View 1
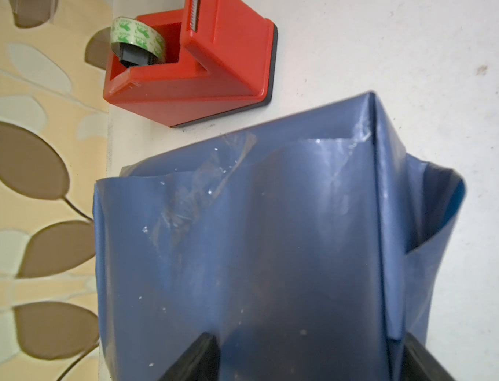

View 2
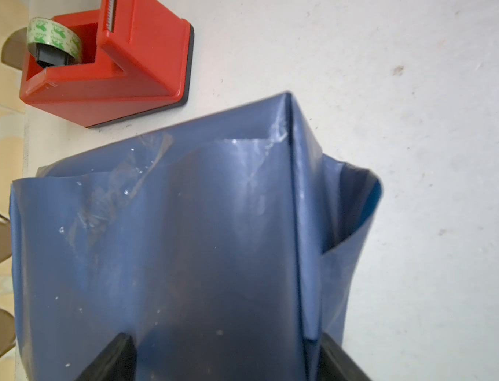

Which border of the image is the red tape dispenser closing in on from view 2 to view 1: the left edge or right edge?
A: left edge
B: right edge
B
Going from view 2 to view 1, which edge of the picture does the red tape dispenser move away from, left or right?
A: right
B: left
B
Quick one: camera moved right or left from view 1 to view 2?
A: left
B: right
B
